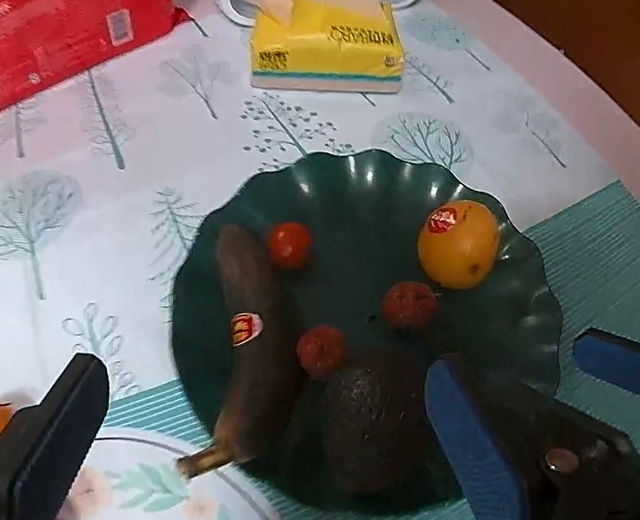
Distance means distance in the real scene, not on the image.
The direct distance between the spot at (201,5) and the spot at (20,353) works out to 0.435 m.
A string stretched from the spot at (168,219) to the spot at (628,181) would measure 0.413 m.
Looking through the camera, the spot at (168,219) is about 0.323 m away.
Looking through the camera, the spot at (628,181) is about 0.381 m away.
